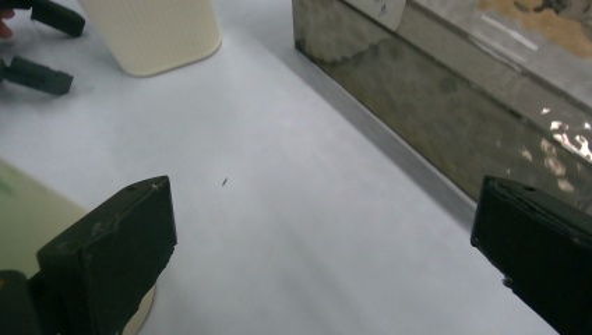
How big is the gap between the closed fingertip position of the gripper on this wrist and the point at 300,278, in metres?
0.10

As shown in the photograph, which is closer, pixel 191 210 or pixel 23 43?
pixel 191 210

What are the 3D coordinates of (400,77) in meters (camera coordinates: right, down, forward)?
(0.069, -0.059, 0.200)

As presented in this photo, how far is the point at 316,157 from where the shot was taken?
233mm

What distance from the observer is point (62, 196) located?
223mm

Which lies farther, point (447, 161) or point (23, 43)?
point (23, 43)

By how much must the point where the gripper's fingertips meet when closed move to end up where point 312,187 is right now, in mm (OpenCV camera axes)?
(3, 8, 108)

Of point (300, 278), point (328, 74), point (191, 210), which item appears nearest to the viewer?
point (300, 278)

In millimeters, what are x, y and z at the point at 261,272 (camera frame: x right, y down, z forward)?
(-21, 67, 192)

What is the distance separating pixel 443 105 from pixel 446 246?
9.1 cm

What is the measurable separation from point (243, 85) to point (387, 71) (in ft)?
0.42

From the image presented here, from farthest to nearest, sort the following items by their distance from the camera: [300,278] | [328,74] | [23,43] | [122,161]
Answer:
[23,43]
[328,74]
[122,161]
[300,278]

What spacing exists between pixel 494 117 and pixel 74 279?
184 millimetres

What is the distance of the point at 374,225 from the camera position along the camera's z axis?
0.20m

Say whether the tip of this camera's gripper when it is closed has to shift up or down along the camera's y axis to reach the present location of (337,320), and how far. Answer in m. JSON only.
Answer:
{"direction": "down", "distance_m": 0.083}

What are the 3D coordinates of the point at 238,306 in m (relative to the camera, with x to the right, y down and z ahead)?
(-0.035, 0.084, 0.183)

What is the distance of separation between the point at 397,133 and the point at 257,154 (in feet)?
0.36

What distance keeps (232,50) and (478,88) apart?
22.1 centimetres

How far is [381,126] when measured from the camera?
24.5cm

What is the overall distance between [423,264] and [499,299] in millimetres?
46

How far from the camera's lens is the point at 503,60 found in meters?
0.15

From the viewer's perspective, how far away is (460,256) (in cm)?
19.4

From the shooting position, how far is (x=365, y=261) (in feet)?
0.64

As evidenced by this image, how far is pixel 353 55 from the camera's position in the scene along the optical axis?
225 millimetres

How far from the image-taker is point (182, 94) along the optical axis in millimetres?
270

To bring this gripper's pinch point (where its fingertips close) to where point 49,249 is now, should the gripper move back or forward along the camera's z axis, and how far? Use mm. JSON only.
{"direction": "back", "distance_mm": 56}

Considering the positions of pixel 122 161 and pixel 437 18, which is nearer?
pixel 437 18
